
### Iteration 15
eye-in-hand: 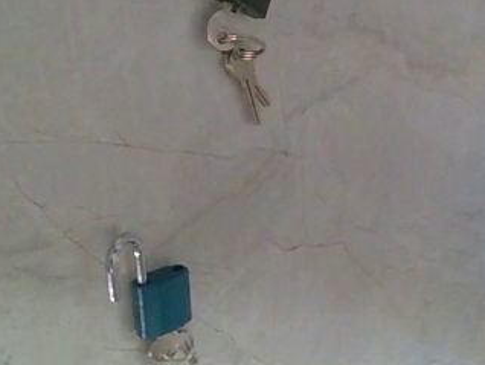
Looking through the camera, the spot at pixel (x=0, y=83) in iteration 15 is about 19 centimeters away.

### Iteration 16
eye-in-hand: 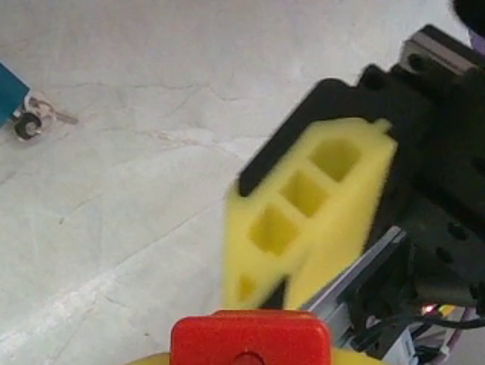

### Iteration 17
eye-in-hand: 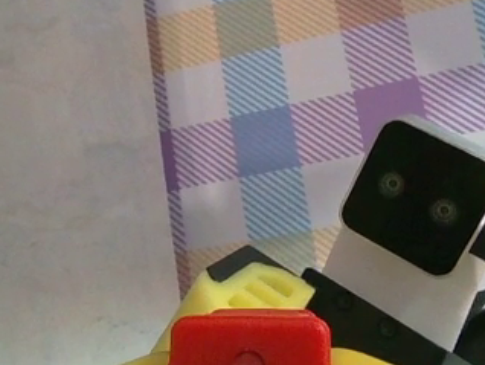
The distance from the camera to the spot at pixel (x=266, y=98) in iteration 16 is 41 centimeters.
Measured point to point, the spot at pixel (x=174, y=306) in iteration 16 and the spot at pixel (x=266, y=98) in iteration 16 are 15 centimeters apart.
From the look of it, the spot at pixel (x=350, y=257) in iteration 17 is 20 centimeters from the camera.
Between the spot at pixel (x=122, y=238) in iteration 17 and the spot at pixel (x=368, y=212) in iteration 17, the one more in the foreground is the spot at pixel (x=368, y=212) in iteration 17.
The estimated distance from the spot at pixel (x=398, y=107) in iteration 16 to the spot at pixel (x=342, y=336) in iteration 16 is 36 centimeters.
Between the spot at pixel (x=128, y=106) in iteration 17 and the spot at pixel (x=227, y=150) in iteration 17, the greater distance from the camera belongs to the spot at pixel (x=227, y=150) in iteration 17.
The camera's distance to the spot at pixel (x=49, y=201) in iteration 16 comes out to 29 centimeters.
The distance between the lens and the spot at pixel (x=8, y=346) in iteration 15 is 21 centimeters.
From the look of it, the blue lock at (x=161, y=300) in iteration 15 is 25 centimeters from the camera.
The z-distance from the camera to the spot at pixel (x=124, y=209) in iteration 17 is 63 centimeters.
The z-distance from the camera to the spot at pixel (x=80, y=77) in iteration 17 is 58 centimeters.
